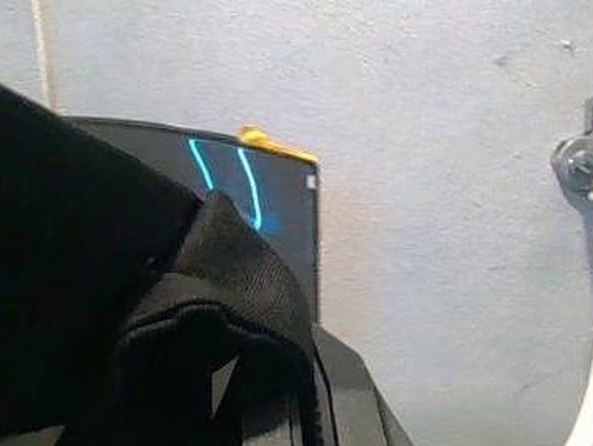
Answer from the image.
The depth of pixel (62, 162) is 6.9 cm.
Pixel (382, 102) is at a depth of 62.8 cm.
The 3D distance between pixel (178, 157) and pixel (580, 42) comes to 36.7 cm.
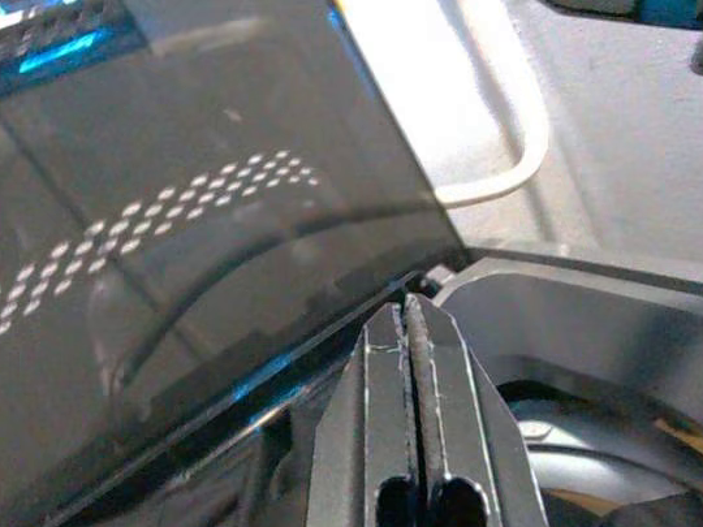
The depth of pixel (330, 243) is 40.7 cm.
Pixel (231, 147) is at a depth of 37.1 cm.
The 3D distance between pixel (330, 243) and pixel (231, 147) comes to 10.3 cm.
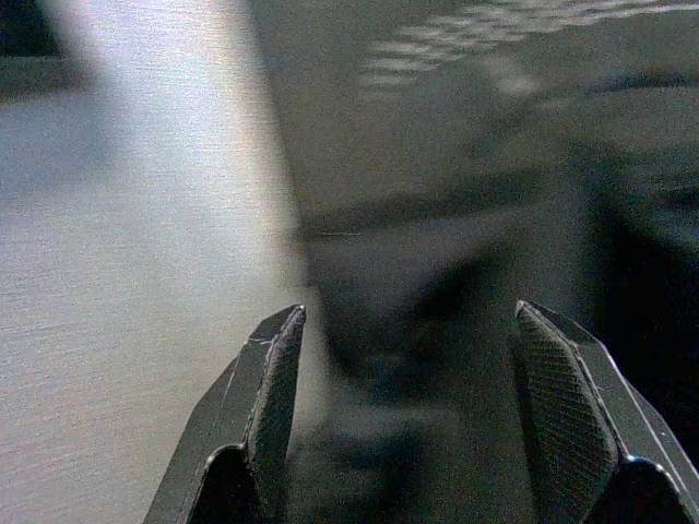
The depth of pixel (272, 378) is 8.1 cm.
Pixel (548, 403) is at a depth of 9.0 cm.
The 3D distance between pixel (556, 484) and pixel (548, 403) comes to 1.5 cm.
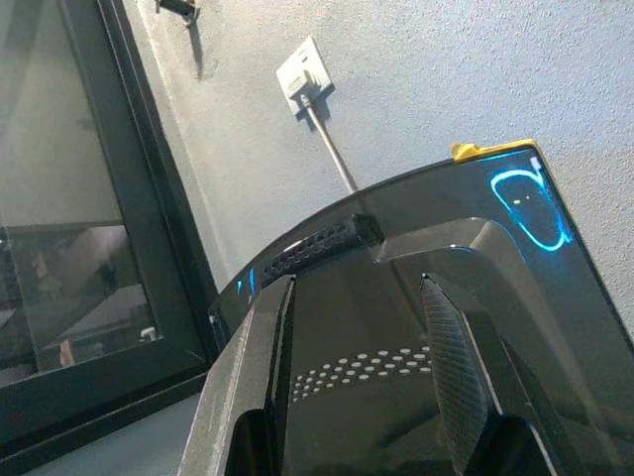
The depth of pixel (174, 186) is 86.5 cm.
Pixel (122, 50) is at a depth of 90.5 cm.
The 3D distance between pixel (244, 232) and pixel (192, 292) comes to 16.3 cm.
